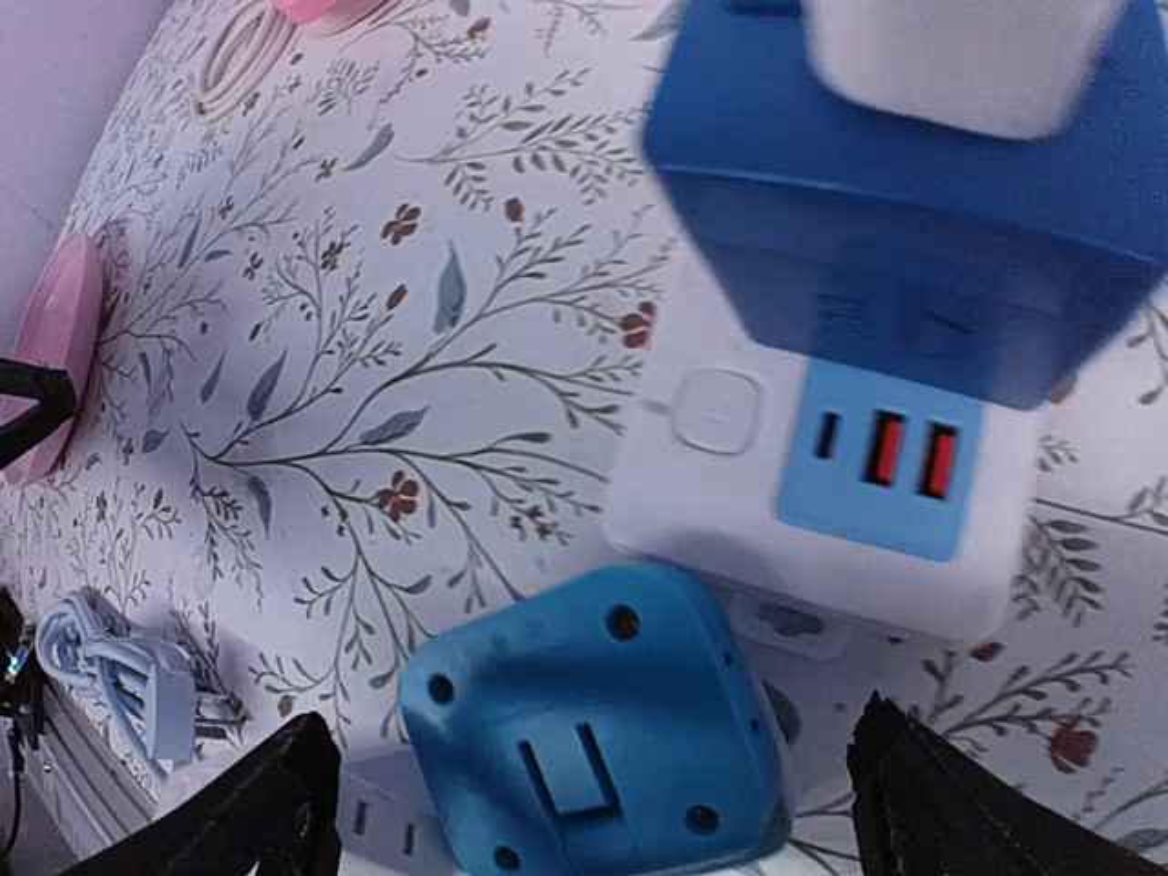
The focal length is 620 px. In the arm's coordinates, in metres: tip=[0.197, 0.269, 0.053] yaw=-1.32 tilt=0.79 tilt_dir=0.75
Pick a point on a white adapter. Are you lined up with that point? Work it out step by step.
White adapter: at (719, 448)
Spot straight below the gripper: (595, 753)
Gap right in the picture ≈ 0.018 m
Gap up in the picture ≈ 0.052 m
Picture right, in the arm's axes = (cos(yaw), sin(yaw)) = (cos(-1.32), sin(-1.32)) = (0.248, -0.969)
Picture up, in the arm's axes = (-sin(yaw), cos(yaw)) = (0.969, 0.248)
Move = gap right * picture right + gap up * picture up = 0.018 * (0.248, -0.969) + 0.052 * (0.969, 0.248) = (0.055, -0.005) m
New position = tip + move = (0.197, 0.269) + (0.055, -0.005) = (0.252, 0.264) m
Length of the move = sqrt(0.055^2 + (-0.005)^2) = 0.055 m
Lined up (within 0.02 m)? 0.055 >= 0.02, so no
